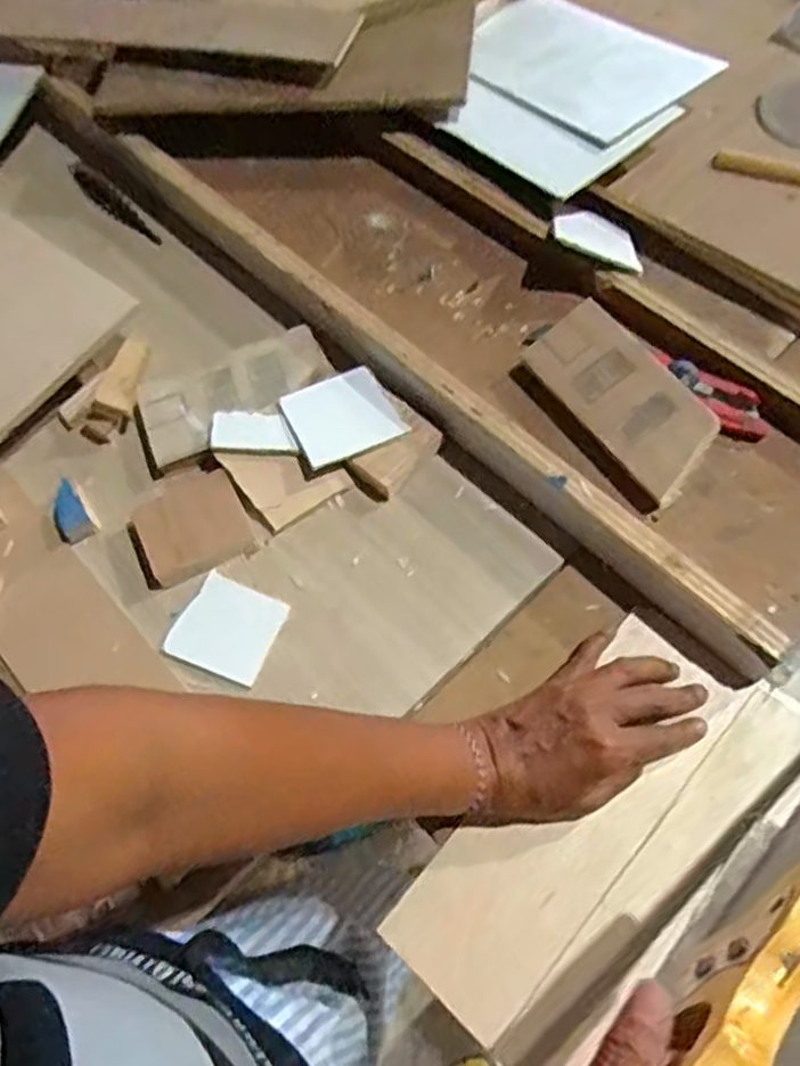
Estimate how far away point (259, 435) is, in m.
0.520
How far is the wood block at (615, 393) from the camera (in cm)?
49.8
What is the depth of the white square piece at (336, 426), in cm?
52.7
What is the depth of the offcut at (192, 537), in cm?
51.2
